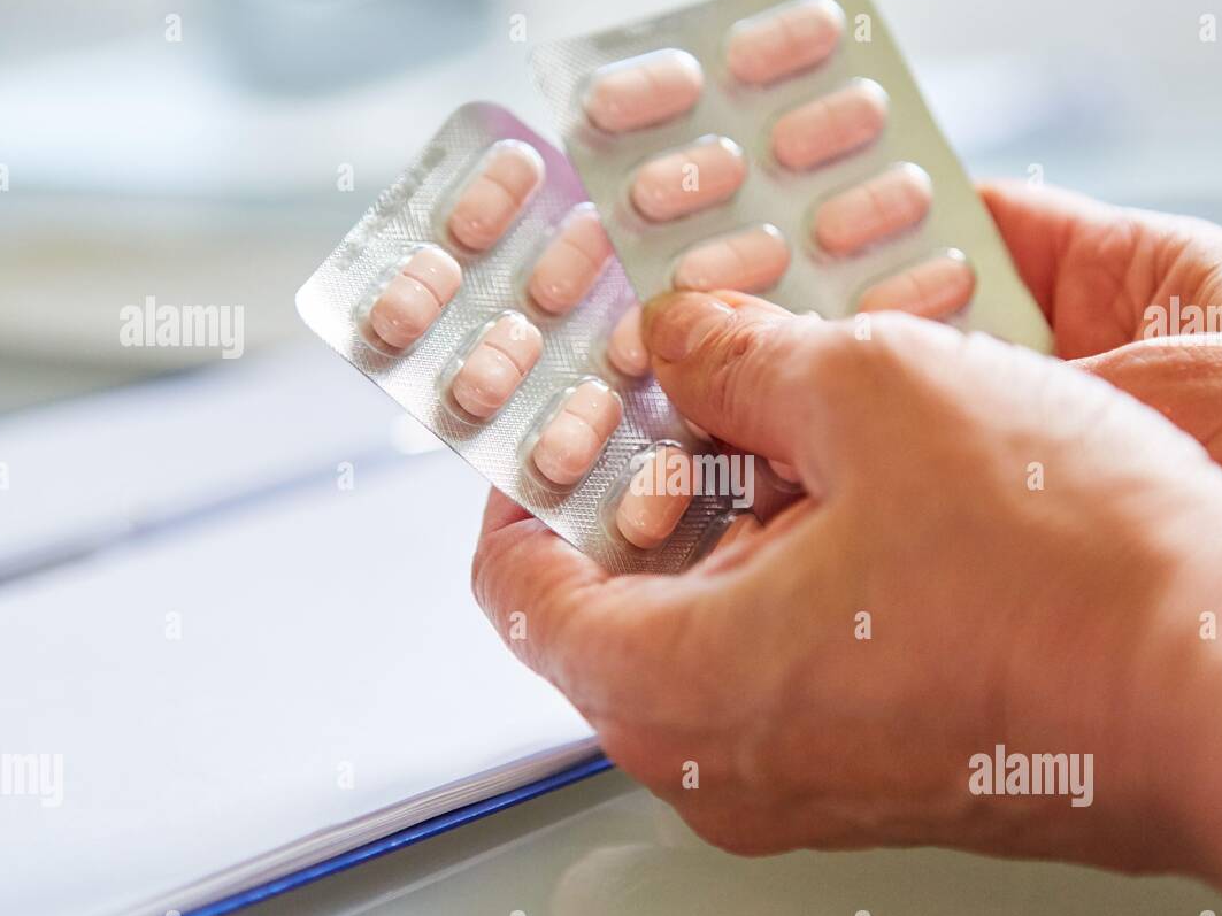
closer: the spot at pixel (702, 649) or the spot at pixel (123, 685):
the spot at pixel (702, 649)
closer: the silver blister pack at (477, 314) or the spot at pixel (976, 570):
the spot at pixel (976, 570)
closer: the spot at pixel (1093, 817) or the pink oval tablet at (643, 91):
the spot at pixel (1093, 817)
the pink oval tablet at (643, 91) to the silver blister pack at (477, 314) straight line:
4.0 centimetres
